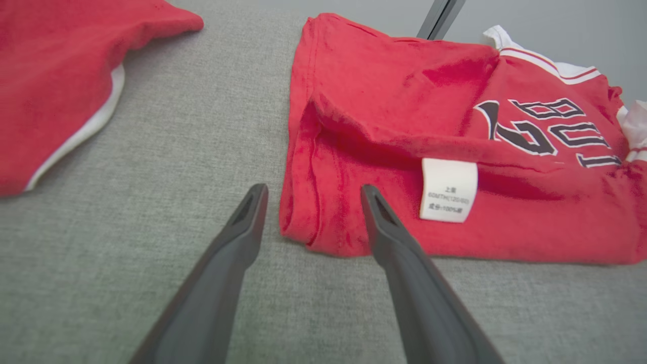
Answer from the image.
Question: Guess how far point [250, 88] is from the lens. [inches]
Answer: I'd estimate 6.5 in.

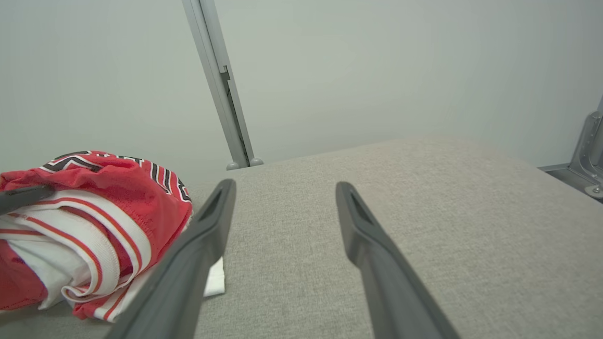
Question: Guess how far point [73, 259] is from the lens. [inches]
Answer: I'd estimate 7.2 in.

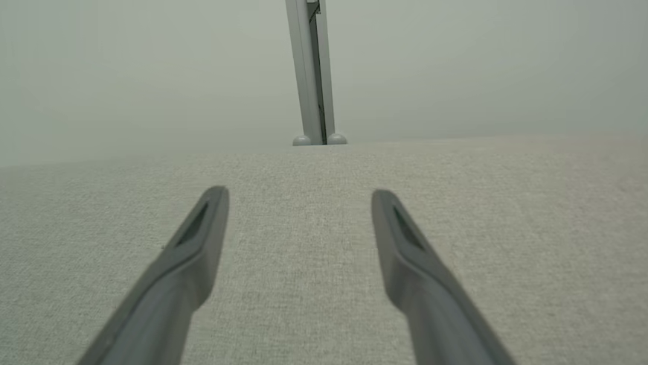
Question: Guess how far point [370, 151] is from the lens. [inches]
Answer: I'd estimate 15.8 in.

